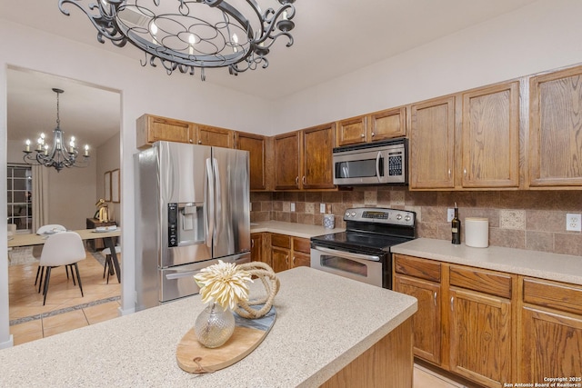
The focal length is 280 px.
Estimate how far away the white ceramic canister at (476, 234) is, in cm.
211.5
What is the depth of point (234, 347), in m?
0.783
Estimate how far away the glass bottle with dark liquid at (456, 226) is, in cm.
226.0
